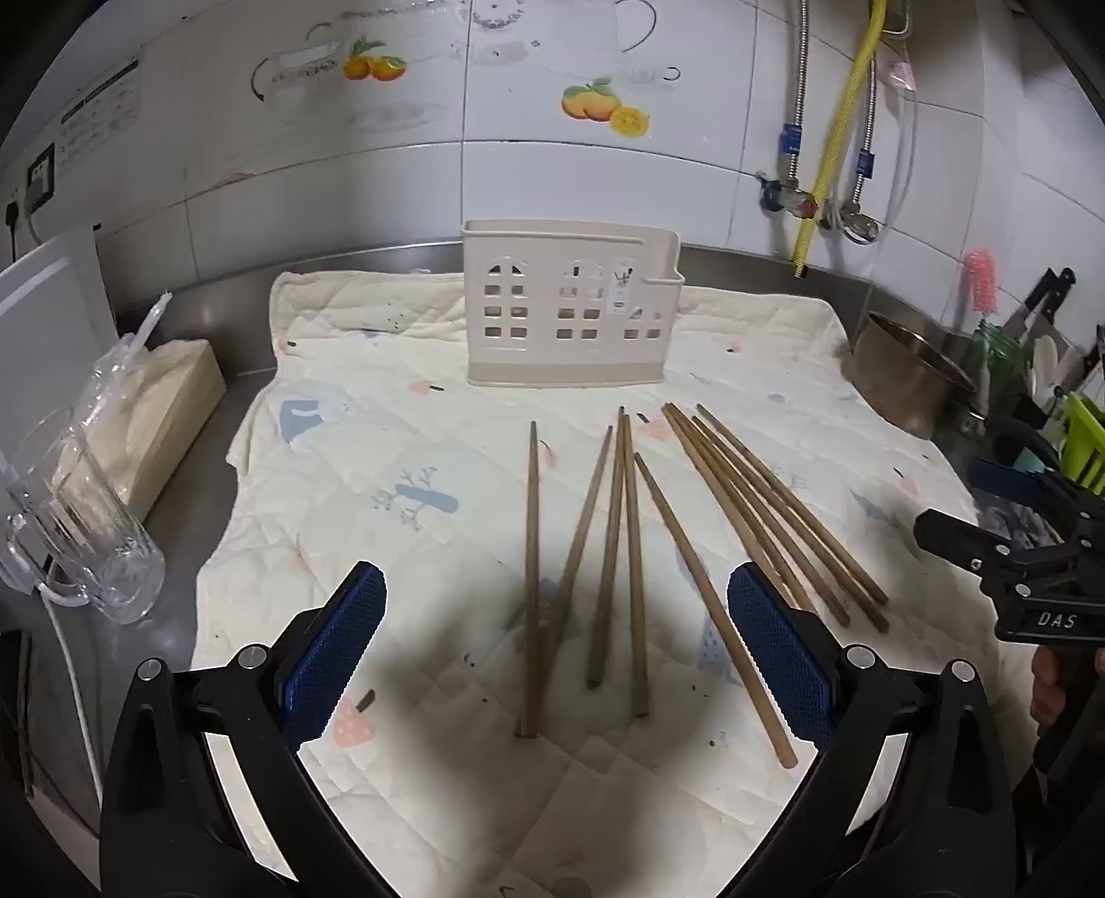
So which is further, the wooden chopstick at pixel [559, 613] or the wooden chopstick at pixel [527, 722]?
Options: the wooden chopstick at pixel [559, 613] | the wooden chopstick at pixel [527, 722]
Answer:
the wooden chopstick at pixel [559, 613]
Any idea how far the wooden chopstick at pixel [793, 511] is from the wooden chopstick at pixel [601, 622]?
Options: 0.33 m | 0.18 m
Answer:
0.18 m
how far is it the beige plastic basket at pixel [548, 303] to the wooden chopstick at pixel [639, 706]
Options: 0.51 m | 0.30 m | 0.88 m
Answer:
0.30 m
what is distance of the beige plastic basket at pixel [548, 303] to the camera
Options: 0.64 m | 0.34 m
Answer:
0.34 m
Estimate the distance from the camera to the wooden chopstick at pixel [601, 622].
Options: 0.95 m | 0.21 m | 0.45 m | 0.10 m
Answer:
0.21 m
